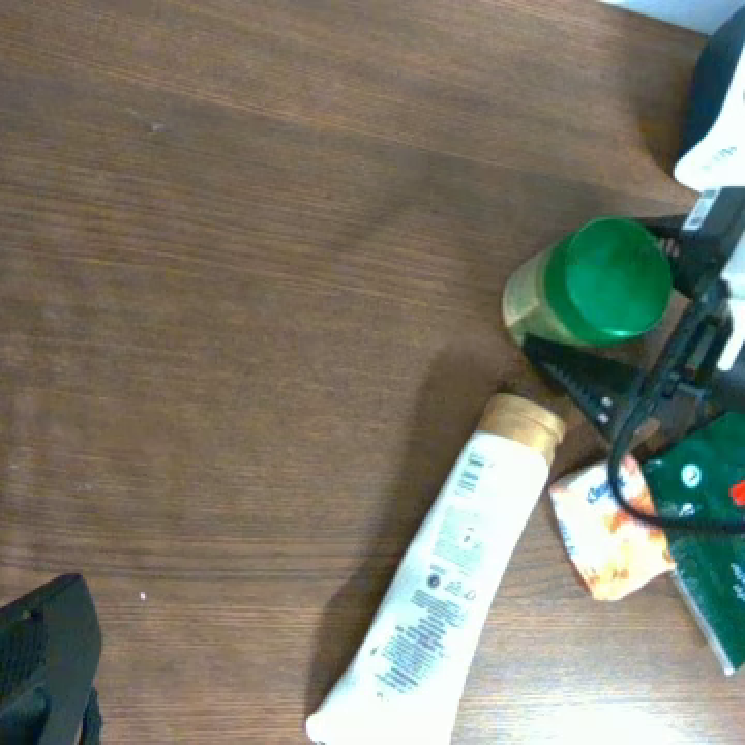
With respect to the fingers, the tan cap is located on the right.
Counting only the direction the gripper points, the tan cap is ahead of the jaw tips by 9.9 in.
